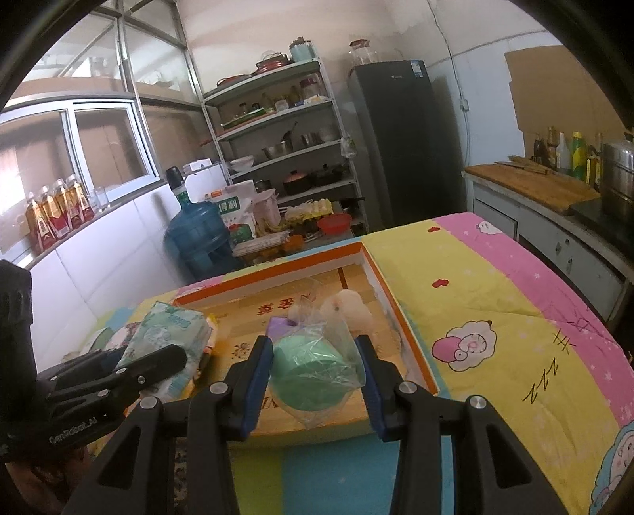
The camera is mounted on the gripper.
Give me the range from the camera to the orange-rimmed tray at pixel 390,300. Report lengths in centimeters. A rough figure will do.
The orange-rimmed tray at pixel 390,300 sits about 22 centimeters away.
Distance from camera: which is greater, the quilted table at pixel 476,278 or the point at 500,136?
The point at 500,136 lies farther out.
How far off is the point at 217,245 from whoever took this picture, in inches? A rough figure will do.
40 inches or so.
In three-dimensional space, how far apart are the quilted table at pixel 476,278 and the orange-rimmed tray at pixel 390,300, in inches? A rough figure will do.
5 inches
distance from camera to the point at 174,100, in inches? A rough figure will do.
It's about 47 inches away.
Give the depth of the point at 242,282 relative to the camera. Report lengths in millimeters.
The point at 242,282 sits about 335 millimeters away.
